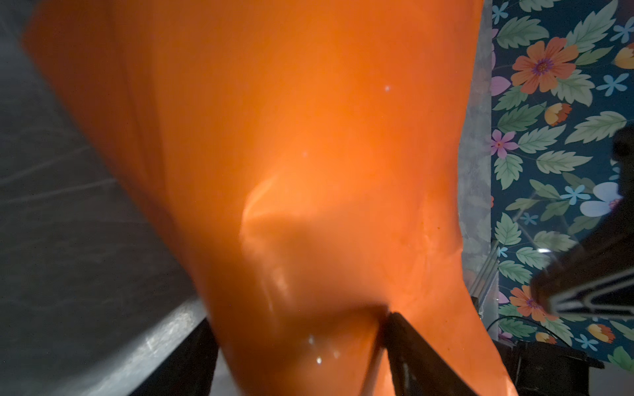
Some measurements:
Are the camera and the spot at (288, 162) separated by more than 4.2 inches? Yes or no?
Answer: no
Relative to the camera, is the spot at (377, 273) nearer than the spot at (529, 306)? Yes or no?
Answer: yes
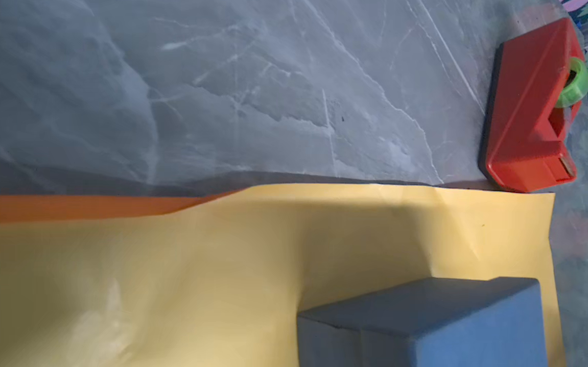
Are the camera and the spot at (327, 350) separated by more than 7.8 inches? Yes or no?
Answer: no
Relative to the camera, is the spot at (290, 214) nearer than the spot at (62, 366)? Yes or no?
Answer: no
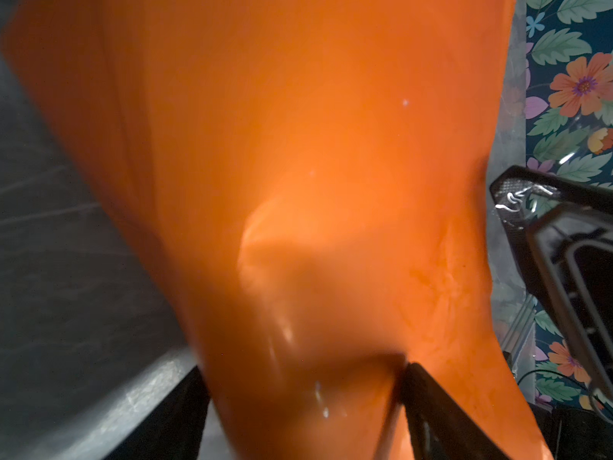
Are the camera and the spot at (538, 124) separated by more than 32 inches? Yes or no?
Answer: no
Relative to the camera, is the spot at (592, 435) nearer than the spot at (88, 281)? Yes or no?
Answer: no
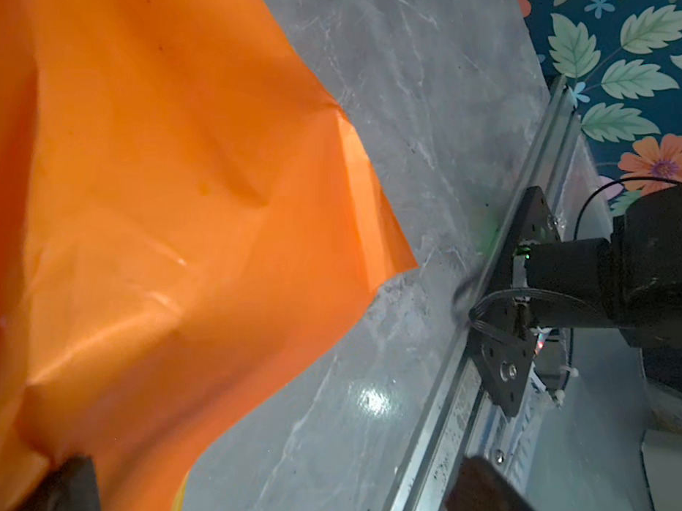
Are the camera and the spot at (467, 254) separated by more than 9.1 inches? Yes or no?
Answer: yes
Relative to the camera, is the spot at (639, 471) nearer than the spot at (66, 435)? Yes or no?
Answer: no
